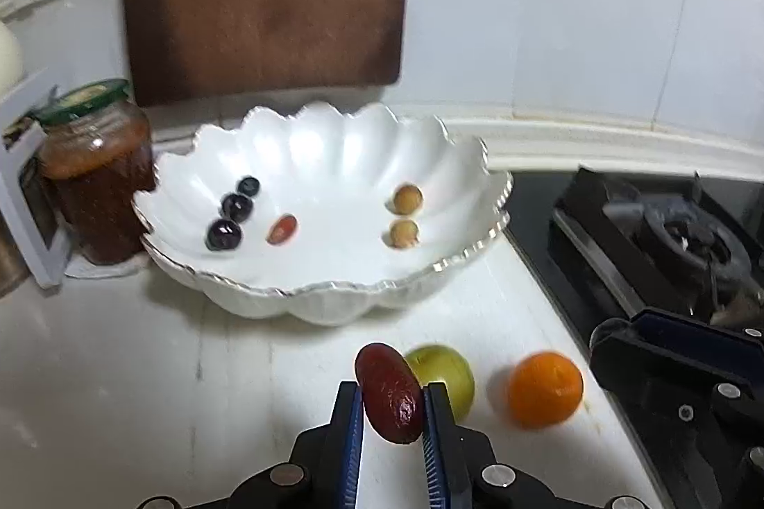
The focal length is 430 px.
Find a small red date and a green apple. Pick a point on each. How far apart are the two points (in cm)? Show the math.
Small red date: at (390, 389), depth ≈ 11.7 cm
Green apple: at (432, 364), depth ≈ 21.0 cm
Offset in the image plane ≈ 2.3 cm
Depth offset = 21.0 - 11.7 = 9.3 cm
Straight-line distance = sqrt(offset in the image plane^2 + depth offset^2) = sqrt(2.3^2 + 9.3^2) = 9.6 cm
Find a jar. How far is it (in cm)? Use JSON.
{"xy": [97, 154], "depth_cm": 25.0}
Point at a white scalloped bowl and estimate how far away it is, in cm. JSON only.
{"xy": [328, 166], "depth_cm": 41.5}
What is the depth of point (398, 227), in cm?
32.5
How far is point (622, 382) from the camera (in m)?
0.116
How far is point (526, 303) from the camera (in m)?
0.310
